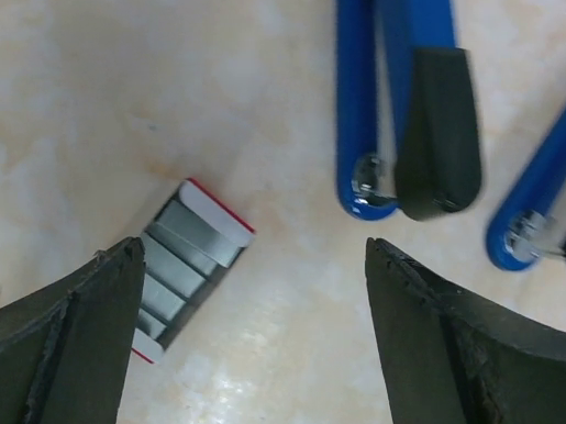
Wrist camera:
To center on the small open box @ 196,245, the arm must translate left.
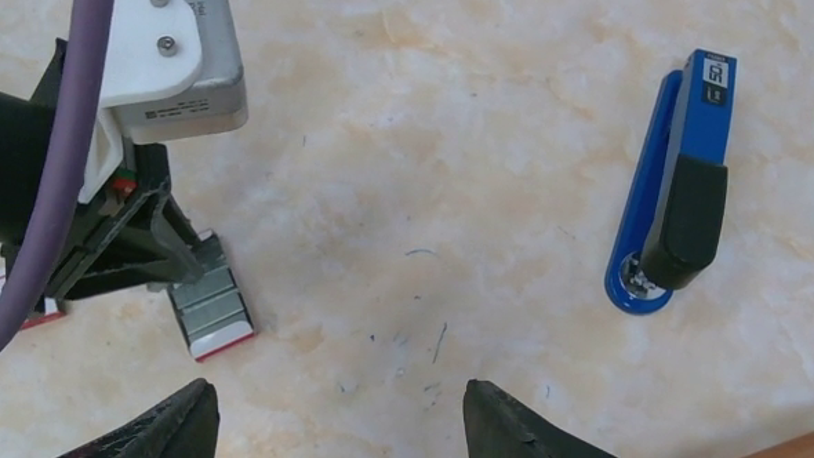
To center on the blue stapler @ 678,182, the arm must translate right.
